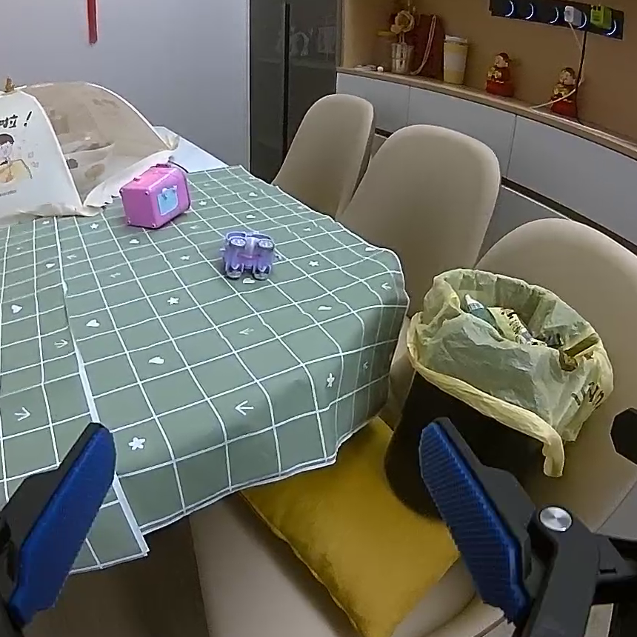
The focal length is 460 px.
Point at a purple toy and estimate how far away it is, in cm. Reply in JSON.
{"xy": [248, 255], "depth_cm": 56.3}
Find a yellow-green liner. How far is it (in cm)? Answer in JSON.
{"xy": [507, 359], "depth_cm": 35.9}
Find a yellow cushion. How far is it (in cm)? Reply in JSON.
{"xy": [344, 537], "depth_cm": 50.7}
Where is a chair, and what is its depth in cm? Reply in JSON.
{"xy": [596, 270], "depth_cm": 45.9}
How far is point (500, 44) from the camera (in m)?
1.147
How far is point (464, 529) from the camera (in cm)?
9.1
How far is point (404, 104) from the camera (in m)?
1.292
